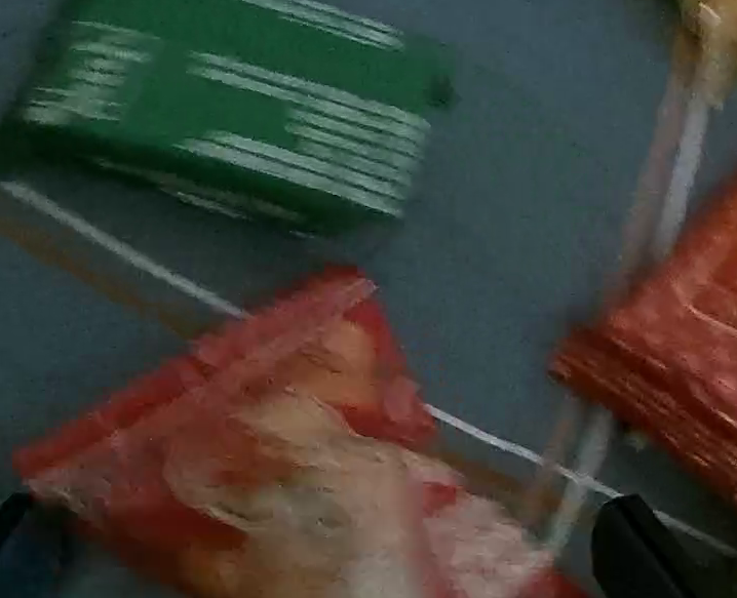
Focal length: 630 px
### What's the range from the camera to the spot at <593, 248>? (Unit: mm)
132mm

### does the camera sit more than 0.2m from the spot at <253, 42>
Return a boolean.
false

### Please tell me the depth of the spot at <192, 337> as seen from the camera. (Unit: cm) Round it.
11cm

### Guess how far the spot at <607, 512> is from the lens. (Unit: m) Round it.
0.10m

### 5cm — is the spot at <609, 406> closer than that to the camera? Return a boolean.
false

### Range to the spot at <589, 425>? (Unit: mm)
124mm

